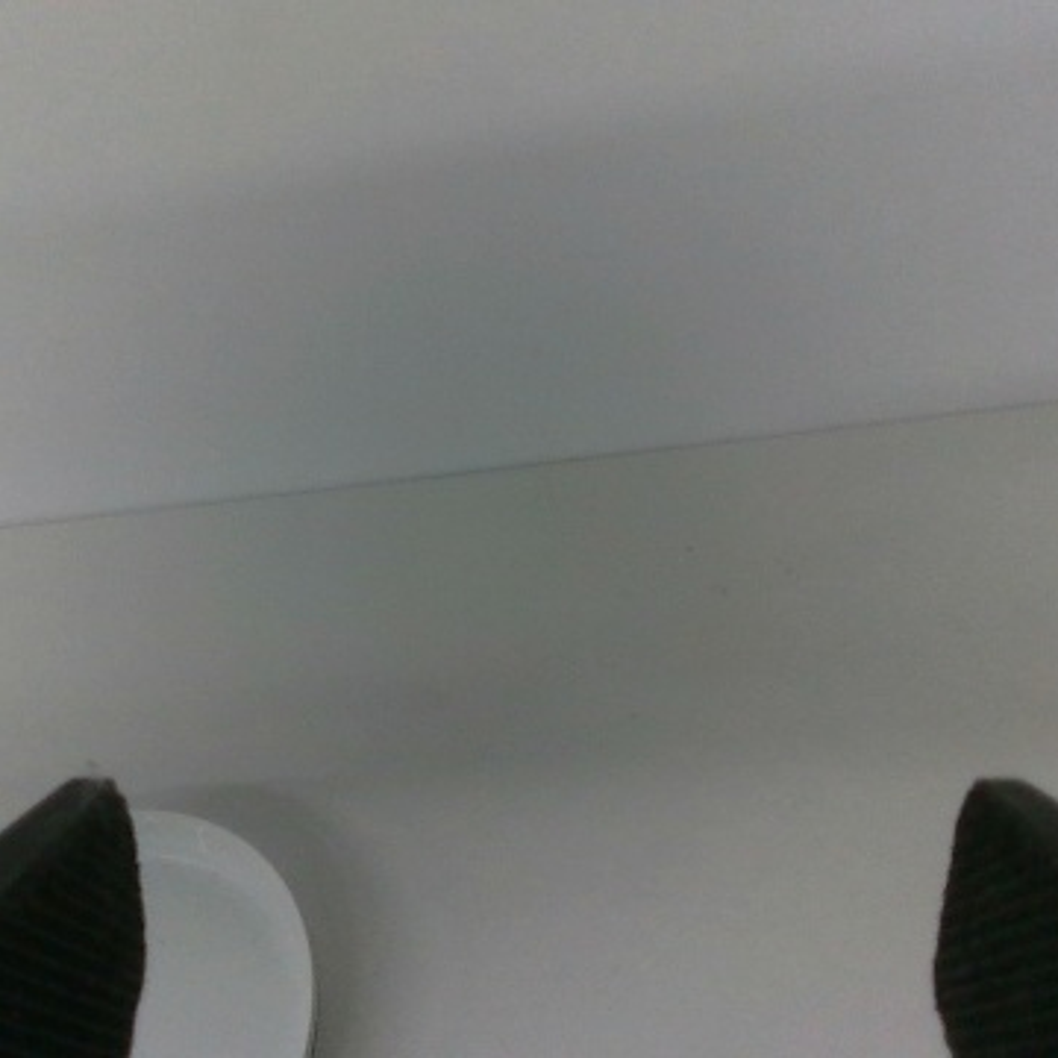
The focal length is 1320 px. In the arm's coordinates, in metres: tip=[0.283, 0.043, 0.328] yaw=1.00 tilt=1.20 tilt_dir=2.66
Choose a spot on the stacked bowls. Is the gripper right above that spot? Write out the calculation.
Stacked bowls: at (216, 941)
Where the gripper would land: below the image
Offset right in the image: about -0.177 m
Offset up in the image: about 0.206 m
Image right, in the arm's axes = (cos(yaw), sin(yaw)) = (cos(1.00), sin(1.00)) = (0.540, 0.841)
Image up, in the arm's axes = (-sin(yaw), cos(yaw)) = (-0.841, 0.540)
Move = offset right * image right + offset up * image up = -0.177 * (0.540, 0.841) + 0.206 * (-0.841, 0.540) = (-0.269, -0.038) m
Goal = tip + move = (0.283, 0.043) + (-0.269, -0.038) = (0.014, 0.005) m
Length of the move = sqrt((-0.269)^2 + (-0.038)^2) = 0.272 m
Lined up (within 0.02 m)? 0.272 >= 0.02, so no
